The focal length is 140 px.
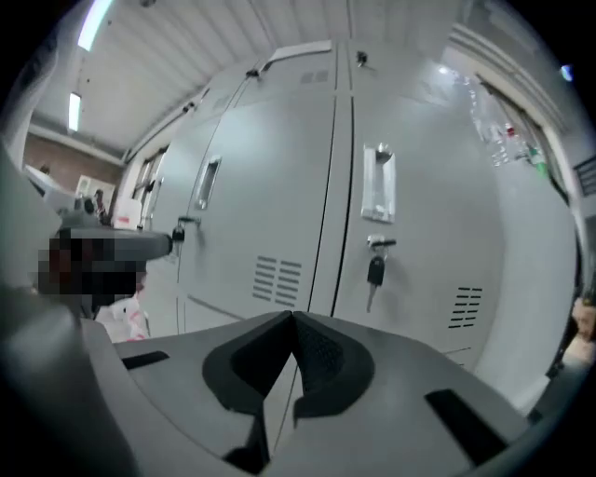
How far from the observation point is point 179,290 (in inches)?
9.90

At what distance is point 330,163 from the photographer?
0.188m

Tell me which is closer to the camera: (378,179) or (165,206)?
(378,179)

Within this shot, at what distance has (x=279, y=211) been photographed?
0.199 meters

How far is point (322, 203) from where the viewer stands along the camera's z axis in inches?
7.22

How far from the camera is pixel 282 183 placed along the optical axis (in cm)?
20.4

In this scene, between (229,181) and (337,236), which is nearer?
(337,236)

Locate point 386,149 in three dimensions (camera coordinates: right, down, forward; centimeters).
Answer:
(13.7, -13.0, 16.3)

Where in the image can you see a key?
(375, 272)

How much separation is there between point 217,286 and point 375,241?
245mm

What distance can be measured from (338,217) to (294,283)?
104 millimetres

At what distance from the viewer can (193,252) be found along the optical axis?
244 millimetres

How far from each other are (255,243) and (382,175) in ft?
0.654

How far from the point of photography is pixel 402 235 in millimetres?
147

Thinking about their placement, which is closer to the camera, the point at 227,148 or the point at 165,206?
the point at 227,148

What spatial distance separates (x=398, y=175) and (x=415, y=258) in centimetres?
11.0

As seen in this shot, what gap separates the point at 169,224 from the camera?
286 mm

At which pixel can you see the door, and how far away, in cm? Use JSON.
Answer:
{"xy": [418, 234], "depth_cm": 14.2}

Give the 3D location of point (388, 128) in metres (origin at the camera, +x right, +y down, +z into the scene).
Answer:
(0.154, -0.178, 0.166)
